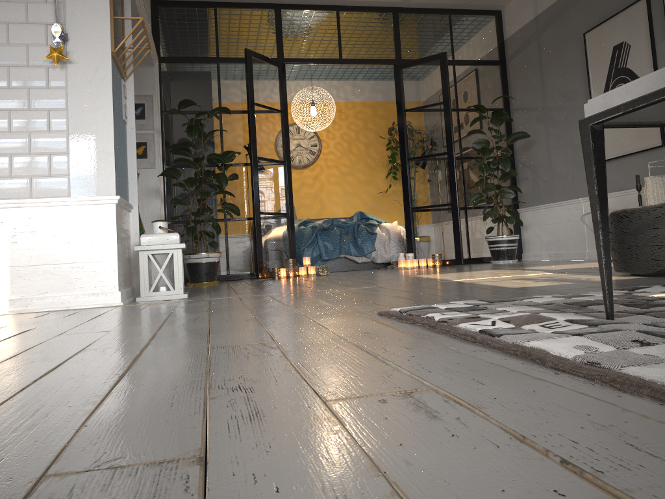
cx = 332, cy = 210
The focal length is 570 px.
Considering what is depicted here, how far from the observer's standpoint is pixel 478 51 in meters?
6.80

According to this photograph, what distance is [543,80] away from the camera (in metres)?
6.12

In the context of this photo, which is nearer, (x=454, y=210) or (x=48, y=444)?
(x=48, y=444)

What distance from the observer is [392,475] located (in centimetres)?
51

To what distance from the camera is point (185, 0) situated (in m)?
6.12

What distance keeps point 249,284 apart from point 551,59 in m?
3.87

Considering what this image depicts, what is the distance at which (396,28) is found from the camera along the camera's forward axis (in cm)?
660

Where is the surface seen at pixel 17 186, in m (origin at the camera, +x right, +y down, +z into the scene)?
(-1.67, -0.12, 3.04)

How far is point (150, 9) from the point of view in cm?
597

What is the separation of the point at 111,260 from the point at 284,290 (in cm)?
105

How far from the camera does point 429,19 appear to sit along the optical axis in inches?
264

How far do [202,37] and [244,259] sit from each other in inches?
95.0

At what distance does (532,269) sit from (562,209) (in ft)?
6.12

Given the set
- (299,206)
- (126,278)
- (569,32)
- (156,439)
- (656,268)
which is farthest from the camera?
(299,206)

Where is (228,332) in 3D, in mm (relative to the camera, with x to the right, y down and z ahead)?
(-293, 345, 1616)

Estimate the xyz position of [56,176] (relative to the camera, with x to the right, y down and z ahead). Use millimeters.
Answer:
(-1482, -182, 3088)

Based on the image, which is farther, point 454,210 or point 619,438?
point 454,210

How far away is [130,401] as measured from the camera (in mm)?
863

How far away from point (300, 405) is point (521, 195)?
248 inches

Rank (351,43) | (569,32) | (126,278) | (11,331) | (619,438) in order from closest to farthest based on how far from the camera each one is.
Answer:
(619,438), (11,331), (126,278), (569,32), (351,43)

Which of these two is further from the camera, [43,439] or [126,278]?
[126,278]

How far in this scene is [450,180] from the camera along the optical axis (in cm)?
615

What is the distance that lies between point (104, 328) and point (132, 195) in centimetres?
189
